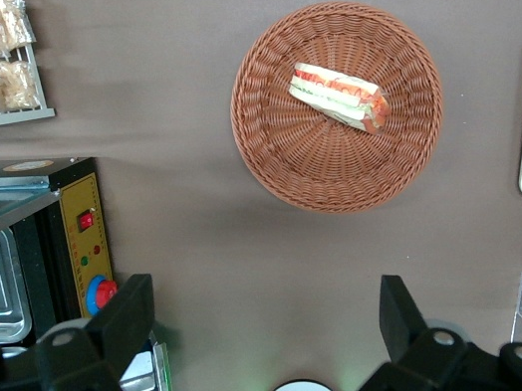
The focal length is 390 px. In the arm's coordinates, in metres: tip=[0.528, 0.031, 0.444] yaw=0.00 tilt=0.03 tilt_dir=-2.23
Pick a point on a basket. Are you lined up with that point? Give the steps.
Basket: pixel (276, 152)
Going straight down, the gripper lands at: (293, 138)
Error right in the picture ≈ -0.027 m
Error up in the picture ≈ -0.021 m
Picture right, in the arm's axes = (cos(yaw), sin(yaw)) = (cos(0.00), sin(0.00)) = (1.000, 0.000)
Picture up, in the arm's axes = (-sin(yaw), cos(yaw)) = (0.000, 1.000)
Move = error right * picture right + error up * picture up = -0.027 * (1.000, 0.000) + (-0.021) * (0.000, 1.000) = (-0.027, -0.021) m
New position = tip + move = (0.528, 0.031) + (-0.027, -0.021) = (0.501, 0.010) m
Length of the move = sqrt((-0.027)^2 + (-0.021)^2) = 0.034 m
Lined up (within 0.02 m)? 0.034 >= 0.02, so no
